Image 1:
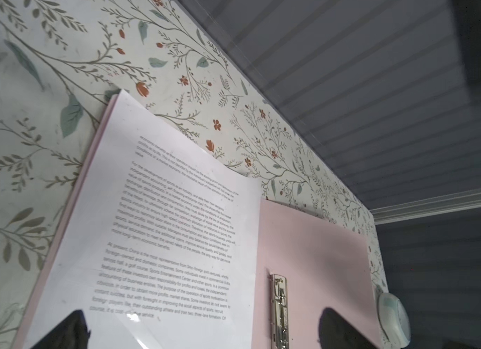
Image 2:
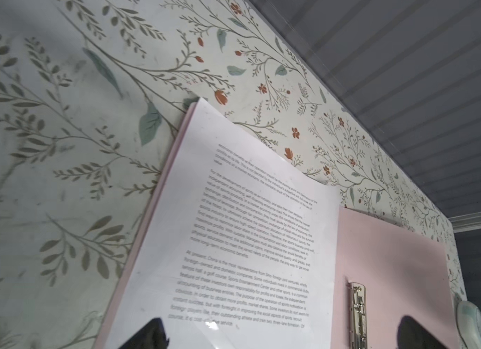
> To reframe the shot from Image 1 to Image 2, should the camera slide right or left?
left
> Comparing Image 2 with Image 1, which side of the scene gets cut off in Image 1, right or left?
left
